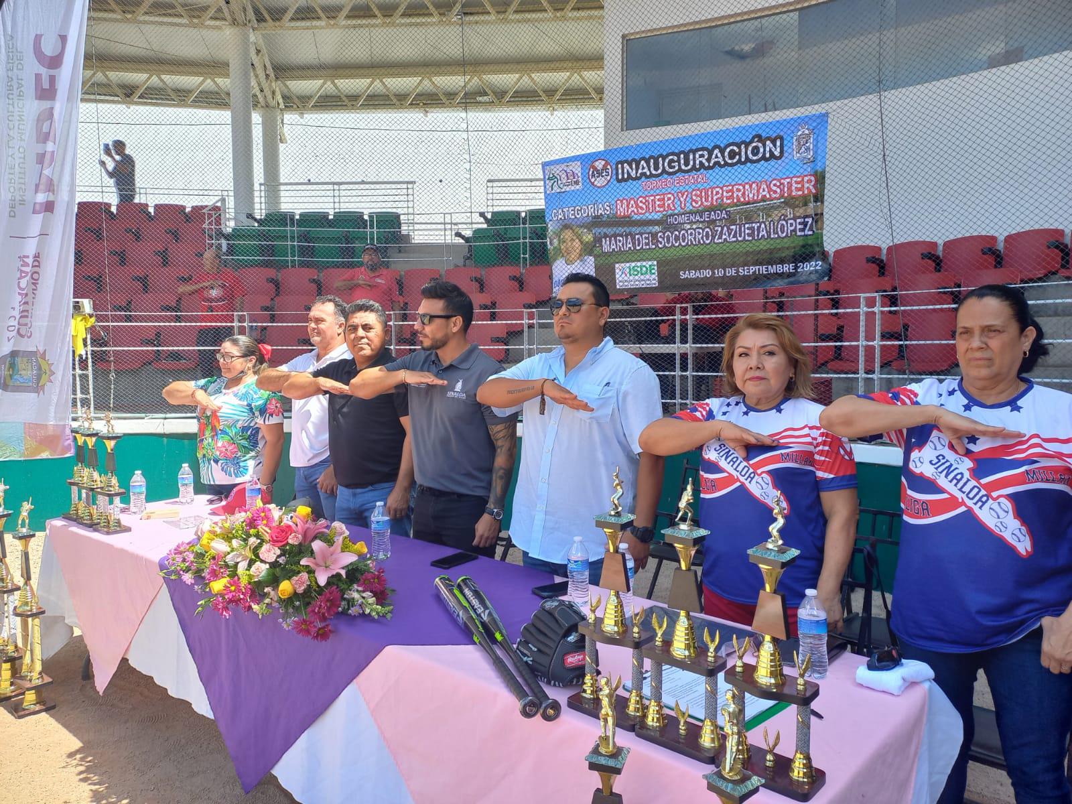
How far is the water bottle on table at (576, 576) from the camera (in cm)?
194.6
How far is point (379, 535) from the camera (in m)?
2.42
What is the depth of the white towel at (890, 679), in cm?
141.8
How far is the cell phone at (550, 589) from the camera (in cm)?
201.6
